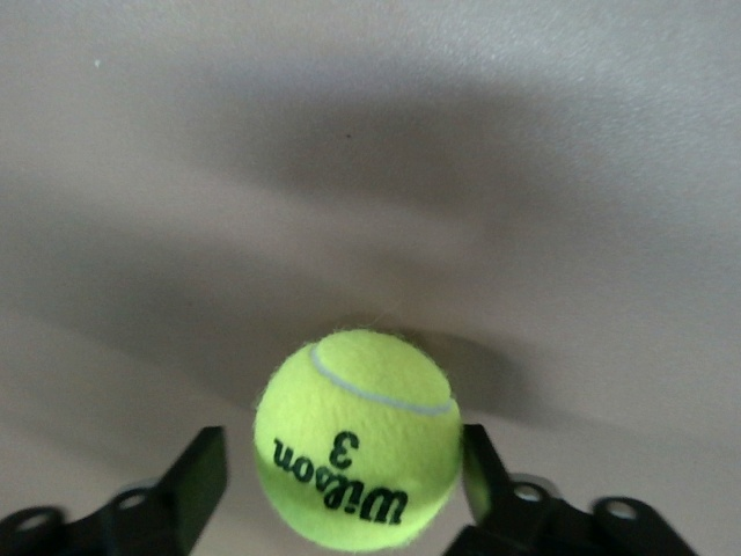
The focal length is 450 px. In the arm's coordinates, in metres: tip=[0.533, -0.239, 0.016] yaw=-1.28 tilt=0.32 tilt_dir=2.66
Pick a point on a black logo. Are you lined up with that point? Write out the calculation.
Black logo: pixel (340, 491)
Spot straight below the gripper: (343, 442)
Gap right in the image ≈ 0.012 m
Gap up in the image ≈ 0.019 m (measured in the arm's xy plane; from this camera angle, the point appears below the landing spot)
Image right, in the arm's axes = (cos(yaw), sin(yaw)) = (cos(-1.28), sin(-1.28)) = (0.287, -0.958)
Image up, in the arm's axes = (-sin(yaw), cos(yaw)) = (0.958, 0.287)
Move = gap right · image right + gap up · image up = 0.012 · (0.287, -0.958) + 0.019 · (0.958, 0.287) = (0.022, -0.006) m
Goal = tip + move = (0.533, -0.239) + (0.022, -0.006) = (0.555, -0.245) m
Length of the move = √(0.022² + (-0.006)²) = 0.023 m
Lined up (within 0.02 m)? 0.023 ≥ 0.02, so no
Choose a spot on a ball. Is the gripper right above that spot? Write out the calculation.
Ball: pixel (359, 429)
Spot straight below the gripper: (343, 442)
Gap right in the image ≈ 0.016 m
Gap up in the image ≈ 0.035 m
Image right, in the arm's axes = (cos(yaw), sin(yaw)) = (cos(-1.28), sin(-1.28)) = (0.287, -0.958)
Image up, in the arm's axes = (-sin(yaw), cos(yaw)) = (0.958, 0.287)
Move = gap right · image right + gap up · image up = 0.016 · (0.287, -0.958) + 0.035 · (0.958, 0.287) = (0.038, -0.005) m
Goal = tip + move = (0.533, -0.239) + (0.038, -0.005) = (0.571, -0.244) m
Length of the move = √(0.038² + (-0.005)²) = 0.038 m
Lined up (within 0.02 m)? 0.038 ≥ 0.02, so no
